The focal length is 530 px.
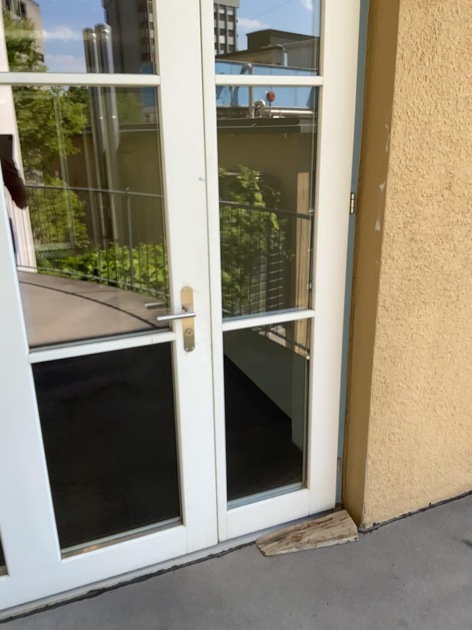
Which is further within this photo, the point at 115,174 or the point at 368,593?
the point at 115,174

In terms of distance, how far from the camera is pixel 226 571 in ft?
6.48

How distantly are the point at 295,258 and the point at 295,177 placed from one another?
1.38ft

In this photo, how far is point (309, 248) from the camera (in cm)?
186

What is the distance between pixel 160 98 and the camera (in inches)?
60.2

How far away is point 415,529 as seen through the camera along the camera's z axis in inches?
84.8

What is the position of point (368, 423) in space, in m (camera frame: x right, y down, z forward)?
(0.51, 0.44, 2.03)

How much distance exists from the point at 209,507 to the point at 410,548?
0.81 meters

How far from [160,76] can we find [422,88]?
835 mm

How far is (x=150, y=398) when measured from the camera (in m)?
3.17

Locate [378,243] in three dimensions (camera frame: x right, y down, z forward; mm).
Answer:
(489, -219, 1797)

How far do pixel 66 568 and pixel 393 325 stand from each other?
1434 mm

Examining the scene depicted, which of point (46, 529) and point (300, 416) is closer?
point (46, 529)

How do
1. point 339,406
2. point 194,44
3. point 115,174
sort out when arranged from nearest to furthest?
1. point 194,44
2. point 339,406
3. point 115,174

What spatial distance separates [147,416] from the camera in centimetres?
305

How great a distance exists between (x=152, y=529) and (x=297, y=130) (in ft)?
6.28

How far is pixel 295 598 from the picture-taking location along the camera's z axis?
1847mm

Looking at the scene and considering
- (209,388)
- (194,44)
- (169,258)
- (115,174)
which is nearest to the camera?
(194,44)

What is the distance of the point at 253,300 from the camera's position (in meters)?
2.95

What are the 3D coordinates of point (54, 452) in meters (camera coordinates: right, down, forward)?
(-0.93, 0.75, 2.73)

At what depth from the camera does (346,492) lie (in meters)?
2.18

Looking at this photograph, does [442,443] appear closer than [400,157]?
No

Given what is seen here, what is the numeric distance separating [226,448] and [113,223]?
266 centimetres
